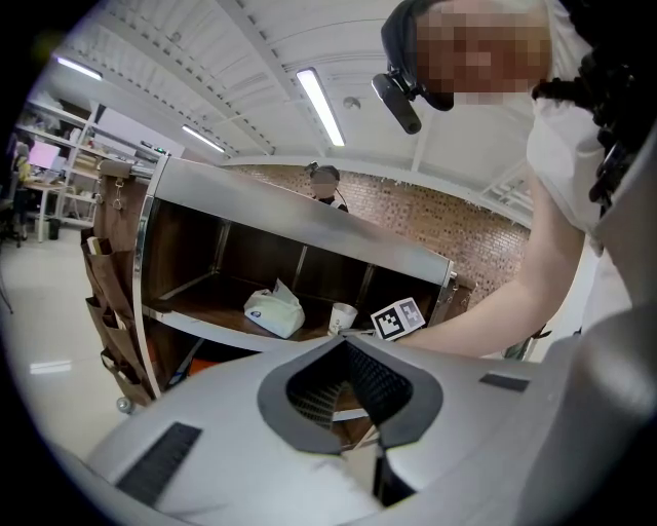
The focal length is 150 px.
Q: how far behind the marker cube at 398,318, depth-wise, is the paper cup at 341,317? Give it in m.
A: About 0.107 metres
Q: the depth at the shelf at 195,324? Give it in m.
A: About 0.250 metres
Q: What's the distance from my viewpoint to the point at 343,176? Give it in m.
A: About 2.379 metres
